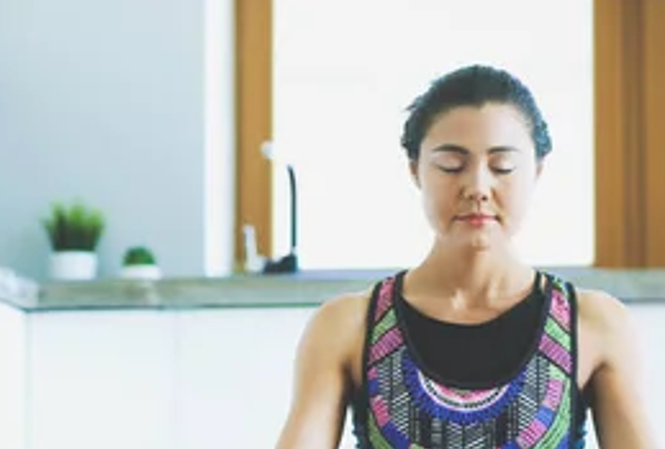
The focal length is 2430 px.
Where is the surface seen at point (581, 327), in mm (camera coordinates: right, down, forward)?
(304, 126, 2996)

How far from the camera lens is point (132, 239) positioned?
504 cm

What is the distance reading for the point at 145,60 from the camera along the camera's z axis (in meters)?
5.10

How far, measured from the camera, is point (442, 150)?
295cm

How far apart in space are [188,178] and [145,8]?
1.23 feet

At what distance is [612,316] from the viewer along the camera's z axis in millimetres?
3015

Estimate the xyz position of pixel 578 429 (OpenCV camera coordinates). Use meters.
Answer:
(0.30, 0.25, 2.99)

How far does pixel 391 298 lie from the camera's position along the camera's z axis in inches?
120

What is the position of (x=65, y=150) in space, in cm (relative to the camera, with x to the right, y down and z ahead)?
(-56, -16, 512)

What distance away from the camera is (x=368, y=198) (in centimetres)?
522

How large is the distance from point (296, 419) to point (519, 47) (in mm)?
2357

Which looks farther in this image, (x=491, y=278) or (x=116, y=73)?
(x=116, y=73)

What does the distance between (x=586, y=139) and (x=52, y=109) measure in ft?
3.69

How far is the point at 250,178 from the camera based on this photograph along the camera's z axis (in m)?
5.26

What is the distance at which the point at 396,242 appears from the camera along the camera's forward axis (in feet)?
17.1

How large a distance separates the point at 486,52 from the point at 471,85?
227cm

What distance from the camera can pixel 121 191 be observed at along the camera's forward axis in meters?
5.07

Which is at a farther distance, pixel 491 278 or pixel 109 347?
pixel 109 347

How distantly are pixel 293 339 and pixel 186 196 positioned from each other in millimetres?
580

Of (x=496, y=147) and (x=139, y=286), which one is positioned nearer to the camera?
(x=496, y=147)

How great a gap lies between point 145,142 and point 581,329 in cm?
222
